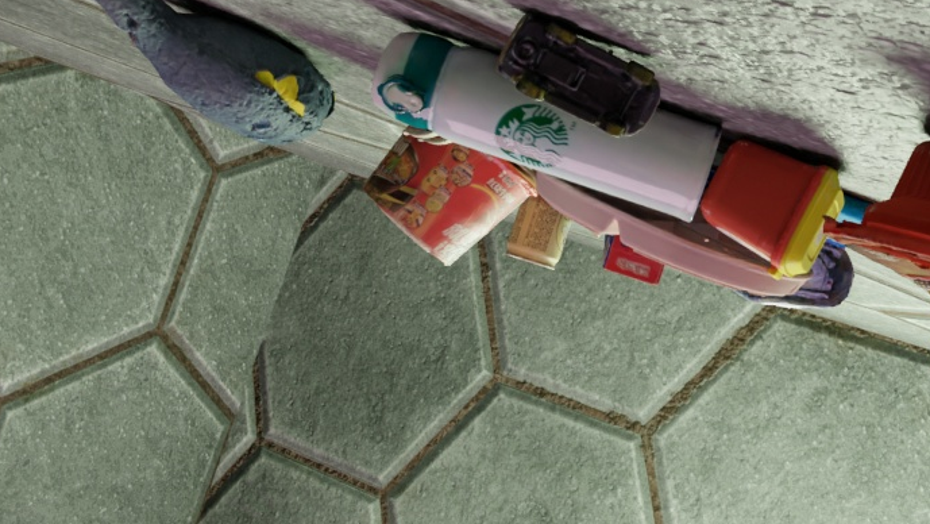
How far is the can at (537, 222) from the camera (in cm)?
132.0
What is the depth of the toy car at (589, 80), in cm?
67.5
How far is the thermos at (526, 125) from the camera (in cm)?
81.2
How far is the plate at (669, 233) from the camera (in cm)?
95.3
